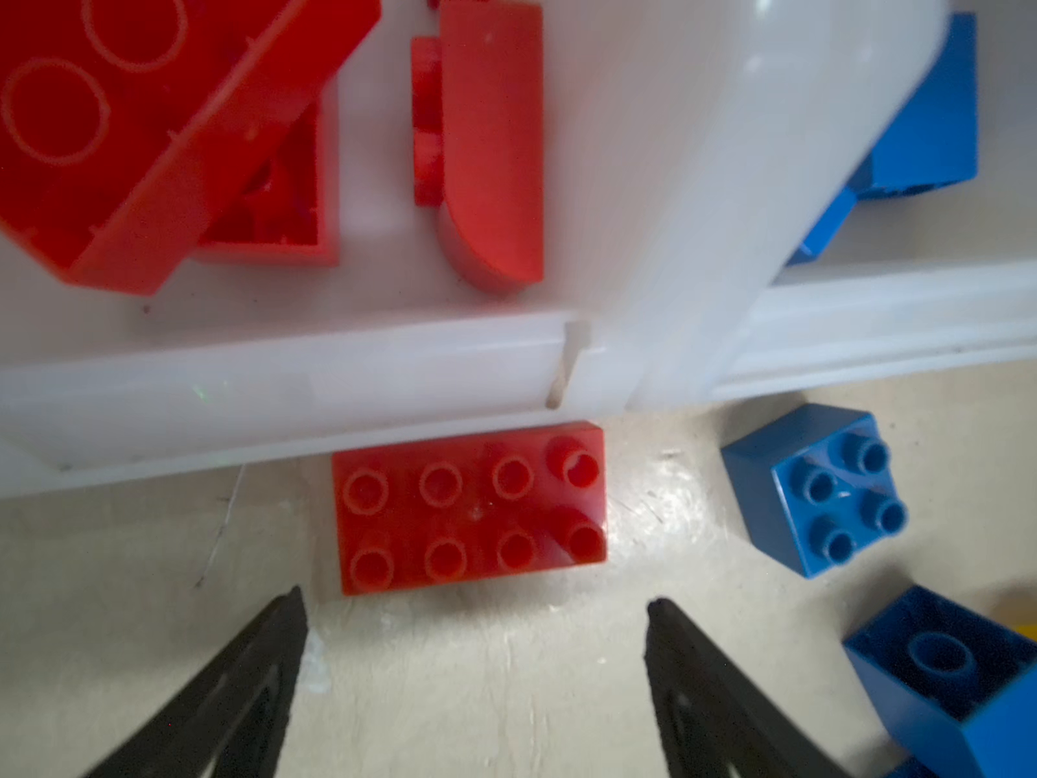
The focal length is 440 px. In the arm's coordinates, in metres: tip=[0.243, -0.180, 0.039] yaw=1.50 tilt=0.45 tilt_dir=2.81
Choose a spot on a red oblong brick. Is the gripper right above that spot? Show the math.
Red oblong brick: pixel (467, 507)
Going straight down, the gripper lands at: (460, 567)
Error right in the image: about 0.000 m
Error up in the image: about 0.021 m
Image right, in the arm's axes = (cos(yaw), sin(yaw)) = (cos(1.50), sin(1.50)) = (0.071, 0.997)
Image up, in the arm's axes = (-sin(yaw), cos(yaw)) = (-0.997, 0.071)
Move = error right * image right + error up * image up = 0.000 * (0.071, 0.997) + 0.021 * (-0.997, 0.071) = (-0.021, 0.001) m
Target = tip + move = (0.243, -0.180) + (-0.021, 0.001) = (0.222, -0.179) m
Distance to move = sqrt((-0.021)^2 + 0.001^2) = 0.021 m
Lined up (within 0.02 m)? 0.021 >= 0.02, so no
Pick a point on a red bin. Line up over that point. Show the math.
Red bin: pixel (212, 403)
Going straight down, the gripper lands at: (460, 567)
Error right in the image: about -0.045 m
Error up in the image: about 0.048 m
Image right, in the arm's axes = (cos(yaw), sin(yaw)) = (cos(1.50), sin(1.50)) = (0.071, 0.997)
Image up, in the arm's axes = (-sin(yaw), cos(yaw)) = (-0.997, 0.071)
Move = error right * image right + error up * image up = -0.045 * (0.071, 0.997) + 0.048 * (-0.997, 0.071) = (-0.051, -0.041) m
Target = tip + move = (0.243, -0.180) + (-0.051, -0.041) = (0.192, -0.221) m
Distance to move = sqrt((-0.051)^2 + (-0.041)^2) = 0.065 m
Lined up to begin with (within 0.02 m)? 0.065 >= 0.02, so no
